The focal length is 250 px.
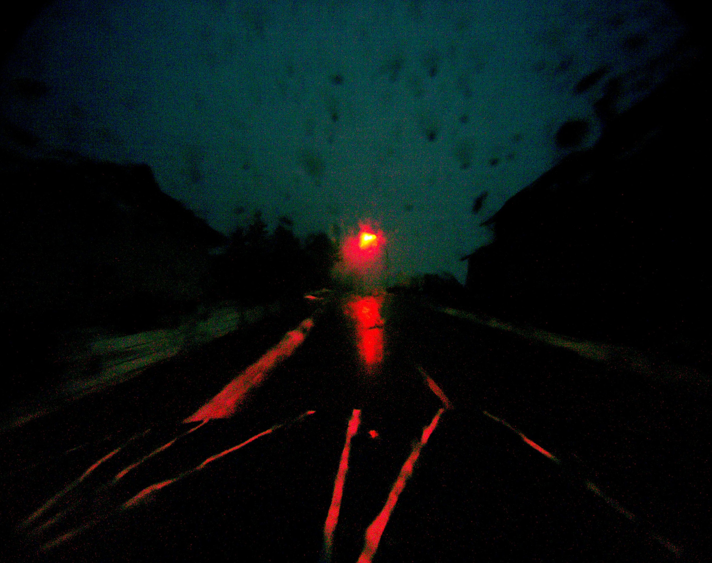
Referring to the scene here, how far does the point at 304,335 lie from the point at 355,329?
6.22 ft

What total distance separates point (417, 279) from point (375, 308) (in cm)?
2351

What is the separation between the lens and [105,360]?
4.90m

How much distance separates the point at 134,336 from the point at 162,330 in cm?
82

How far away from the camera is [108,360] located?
4.93 m

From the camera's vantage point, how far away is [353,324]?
976 centimetres

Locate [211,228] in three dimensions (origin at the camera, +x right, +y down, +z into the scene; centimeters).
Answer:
(-1134, -431, 1936)

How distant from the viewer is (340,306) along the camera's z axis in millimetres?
17539

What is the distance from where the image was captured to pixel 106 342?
6.91m

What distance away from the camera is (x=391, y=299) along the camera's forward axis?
70.2 ft

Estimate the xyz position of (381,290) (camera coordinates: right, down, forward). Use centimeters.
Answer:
(350, 87, 3715)

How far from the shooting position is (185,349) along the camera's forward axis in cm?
518

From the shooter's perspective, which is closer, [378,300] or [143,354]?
[143,354]

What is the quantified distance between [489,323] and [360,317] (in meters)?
5.20

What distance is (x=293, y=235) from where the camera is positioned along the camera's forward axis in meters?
48.0

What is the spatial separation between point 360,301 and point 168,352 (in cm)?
1561

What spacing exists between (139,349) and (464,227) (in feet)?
23.7

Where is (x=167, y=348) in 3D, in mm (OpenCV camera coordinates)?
(-4257, 1448, 5620)

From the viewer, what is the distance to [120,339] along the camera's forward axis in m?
7.48
